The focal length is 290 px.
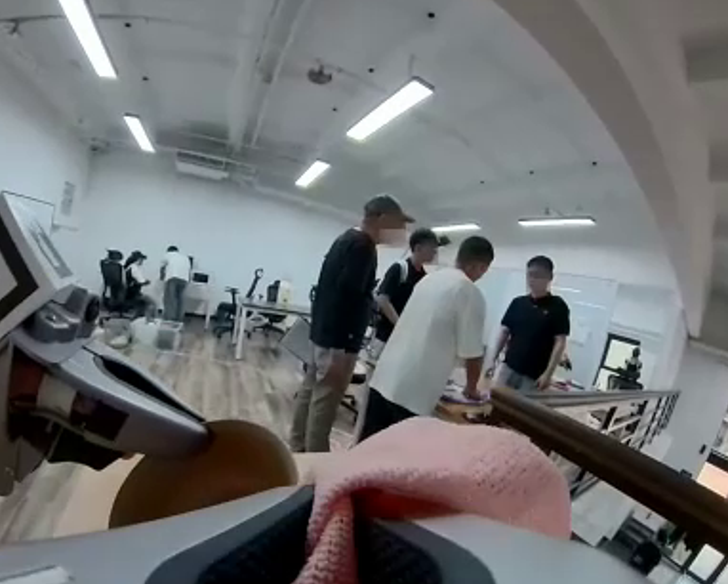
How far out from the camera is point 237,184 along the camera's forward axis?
5348 mm

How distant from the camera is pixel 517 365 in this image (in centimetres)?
201.5

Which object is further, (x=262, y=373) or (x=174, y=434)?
(x=262, y=373)

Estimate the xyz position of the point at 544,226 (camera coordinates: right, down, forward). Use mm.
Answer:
(3500, -1351, 5314)

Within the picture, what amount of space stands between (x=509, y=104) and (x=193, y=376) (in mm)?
4854

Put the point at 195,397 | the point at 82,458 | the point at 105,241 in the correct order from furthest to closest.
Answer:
the point at 105,241 → the point at 195,397 → the point at 82,458

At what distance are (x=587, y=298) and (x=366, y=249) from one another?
4897mm

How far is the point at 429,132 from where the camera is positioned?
13.975 ft

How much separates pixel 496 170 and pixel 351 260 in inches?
180.38

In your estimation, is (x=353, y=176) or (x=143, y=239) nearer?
(x=143, y=239)

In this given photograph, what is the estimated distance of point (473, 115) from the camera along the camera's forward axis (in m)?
3.592

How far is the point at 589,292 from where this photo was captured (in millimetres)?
4507

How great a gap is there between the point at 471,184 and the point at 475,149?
148.2 centimetres

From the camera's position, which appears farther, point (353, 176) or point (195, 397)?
point (353, 176)

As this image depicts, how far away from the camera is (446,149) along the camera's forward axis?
15.225 feet

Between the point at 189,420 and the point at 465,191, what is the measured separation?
6.870 m

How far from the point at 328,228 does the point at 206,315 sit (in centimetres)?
309.7

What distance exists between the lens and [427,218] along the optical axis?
6979mm

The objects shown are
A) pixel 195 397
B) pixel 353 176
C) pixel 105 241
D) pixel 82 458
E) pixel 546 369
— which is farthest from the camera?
pixel 353 176

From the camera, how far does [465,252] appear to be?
1505mm

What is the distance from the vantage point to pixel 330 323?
1564 mm

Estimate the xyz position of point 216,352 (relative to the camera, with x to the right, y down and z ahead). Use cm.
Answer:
(-207.7, 80.9, 366.1)

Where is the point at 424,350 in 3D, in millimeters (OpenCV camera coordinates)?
(263, 247, 1227)
